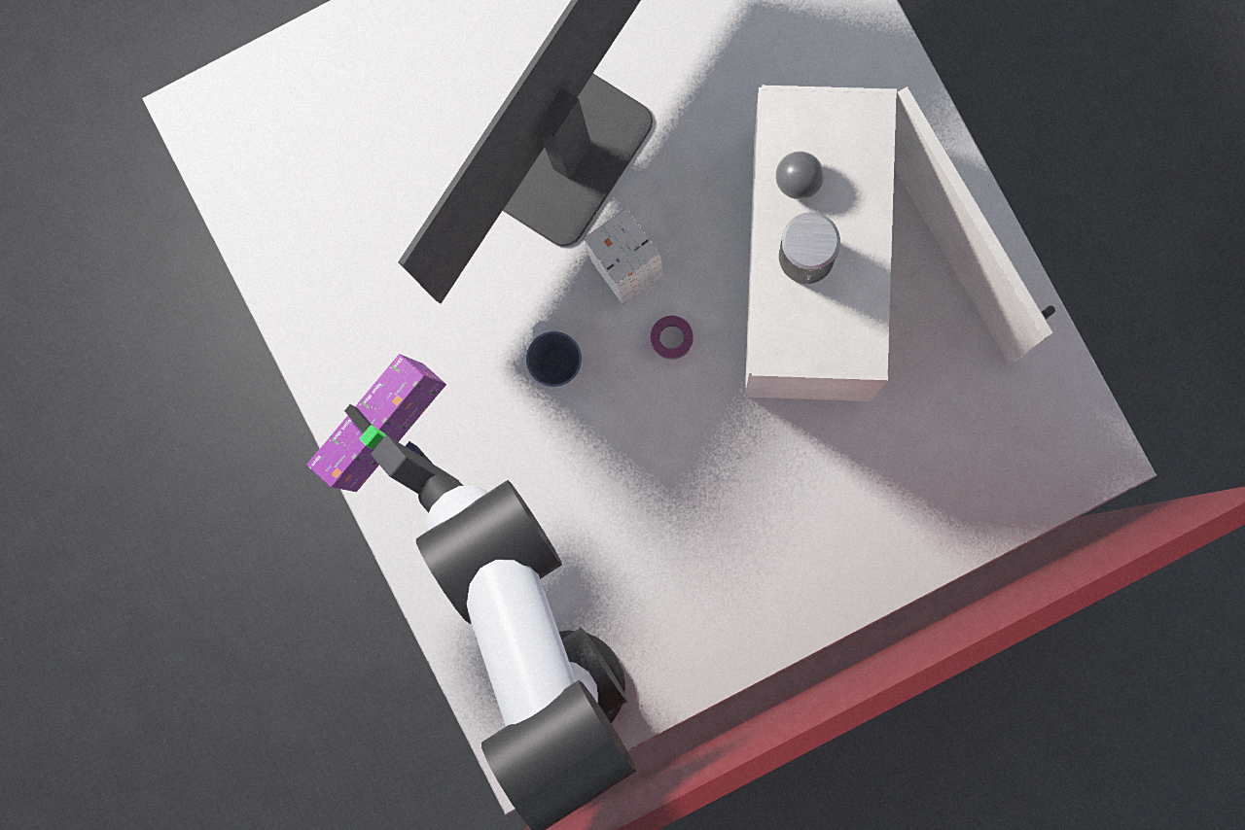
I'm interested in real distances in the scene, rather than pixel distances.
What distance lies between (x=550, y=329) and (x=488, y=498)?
1.848 feet

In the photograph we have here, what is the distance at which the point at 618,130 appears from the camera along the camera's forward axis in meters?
2.843

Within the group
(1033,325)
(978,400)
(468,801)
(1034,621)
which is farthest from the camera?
(468,801)

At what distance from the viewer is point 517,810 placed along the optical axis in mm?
2142

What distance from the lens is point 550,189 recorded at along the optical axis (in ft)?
9.319

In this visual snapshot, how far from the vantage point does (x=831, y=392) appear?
2.699m

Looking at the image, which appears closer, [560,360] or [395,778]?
[560,360]

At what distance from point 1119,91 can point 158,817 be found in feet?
6.807

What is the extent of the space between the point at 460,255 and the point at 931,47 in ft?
4.576

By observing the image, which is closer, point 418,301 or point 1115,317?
point 418,301

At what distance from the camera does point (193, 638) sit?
3697 mm

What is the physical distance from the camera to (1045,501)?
279.1cm

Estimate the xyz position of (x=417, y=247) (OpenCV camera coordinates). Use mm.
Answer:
(-227, -186, 2380)

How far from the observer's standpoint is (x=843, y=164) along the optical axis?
2.540 m

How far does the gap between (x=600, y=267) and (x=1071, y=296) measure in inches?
48.99

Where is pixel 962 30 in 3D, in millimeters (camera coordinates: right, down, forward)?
(591, -669, 3724)

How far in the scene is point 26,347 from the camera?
12.301 ft

